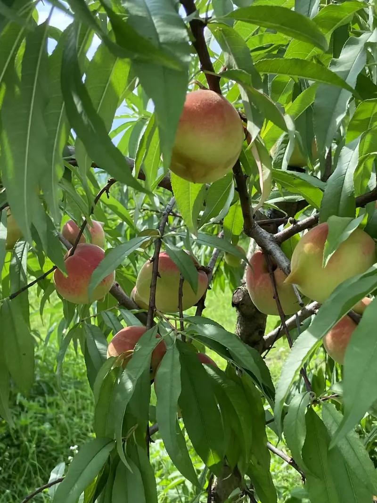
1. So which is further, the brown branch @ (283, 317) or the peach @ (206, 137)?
The more distant is the brown branch.
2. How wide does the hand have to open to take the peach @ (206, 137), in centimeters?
About 6.9 centimeters, judging by the image.
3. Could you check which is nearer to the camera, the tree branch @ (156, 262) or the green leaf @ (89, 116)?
The green leaf is nearer the lens.
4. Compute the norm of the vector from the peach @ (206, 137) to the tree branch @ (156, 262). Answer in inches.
I'd say 8.6 inches.
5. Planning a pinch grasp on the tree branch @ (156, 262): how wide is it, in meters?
0.006 meters or so.
